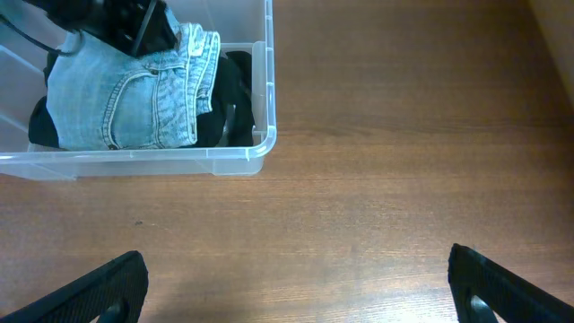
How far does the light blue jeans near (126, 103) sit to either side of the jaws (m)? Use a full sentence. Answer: The side offset from the fingertips to the light blue jeans near (126, 103) works out to 0.193 m left.
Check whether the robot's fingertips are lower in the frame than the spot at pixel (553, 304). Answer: No.
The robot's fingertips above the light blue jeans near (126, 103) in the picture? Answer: No.
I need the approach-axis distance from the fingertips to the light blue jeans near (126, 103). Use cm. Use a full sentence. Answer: Depth-wise, along the approach, the light blue jeans near (126, 103) lies in front of the fingers by 27.4 cm.
